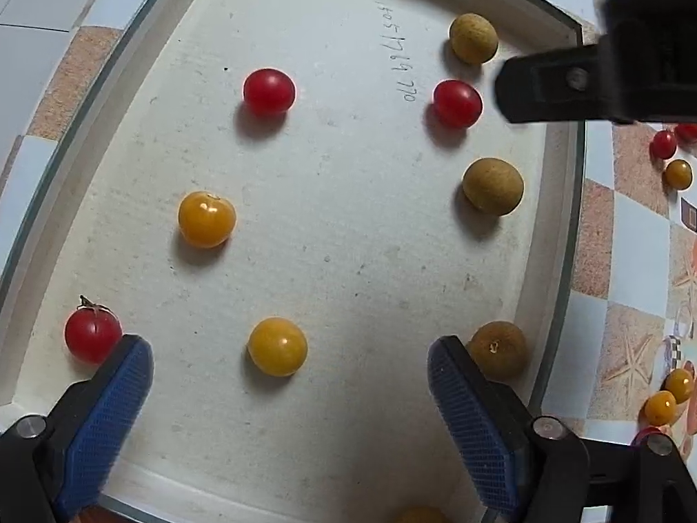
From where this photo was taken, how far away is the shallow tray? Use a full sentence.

From where the picture was taken, the shallow tray is about 6.4 inches away.

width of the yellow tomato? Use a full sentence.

To grasp the yellow tomato, the gripper must open about 0.9 inches.

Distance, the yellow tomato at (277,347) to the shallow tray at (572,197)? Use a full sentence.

The distance separating the yellow tomato and the shallow tray is roughly 5.7 inches.

